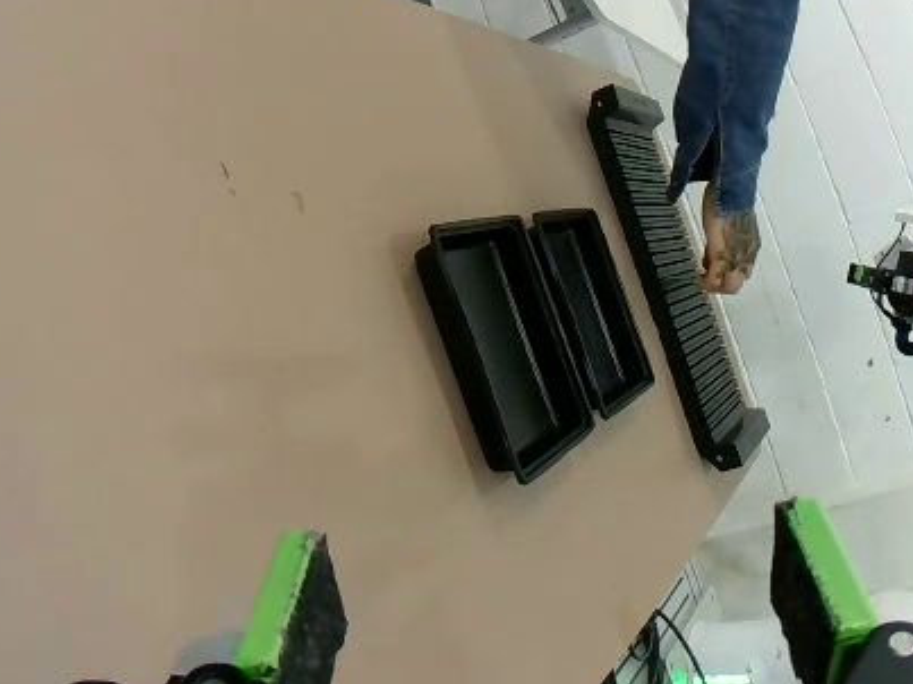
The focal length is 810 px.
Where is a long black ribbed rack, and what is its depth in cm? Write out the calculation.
Pixel: (728, 429)
Edges: (612, 88), (741, 462)
Apparent size = sqrt((741 - 612)^2 + (462 - 88)^2) = 396 px
Physical size ≈ 47.9 cm
Depth = focal length * physical size / apparent size = 810 * 47.9 / 396 = 98.0 cm
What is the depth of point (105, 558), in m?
0.291
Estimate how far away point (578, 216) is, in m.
0.779
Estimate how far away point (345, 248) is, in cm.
50.4
